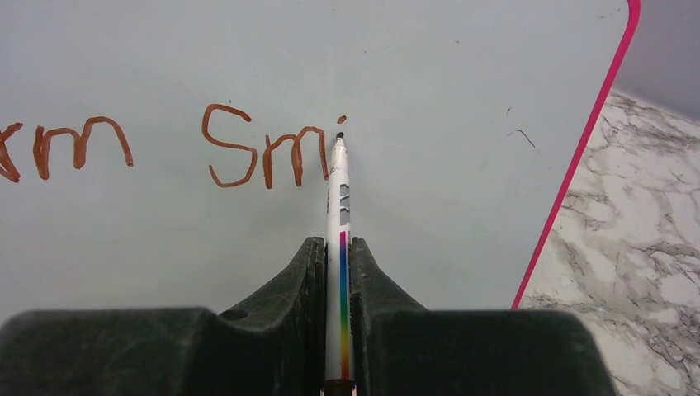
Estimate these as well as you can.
Need depth of the point at [35, 143] from the camera. (Unit: centimeters)

17.3 cm

the camera and the point at [220, 308] more than 60 cm apart?

no

Distance of the point at [212, 189] from the lens? (Unit: centimeters)

20.4 cm

If you measured straight from the point at [97, 247] to the point at [436, 40] with a ruler, what would you get? (Unit: centimeters)

22.4 cm

Length of the straight line joining the point at [35, 143] and the point at [530, 217]? (Unit: centimeters)

30.0 cm

I'd like the distance from the camera to the point at [631, 278]. (Unit: centimeters)

42.2 cm

Let me know the depth of the point at [97, 247]. (Unit: centimeters)

21.1 cm

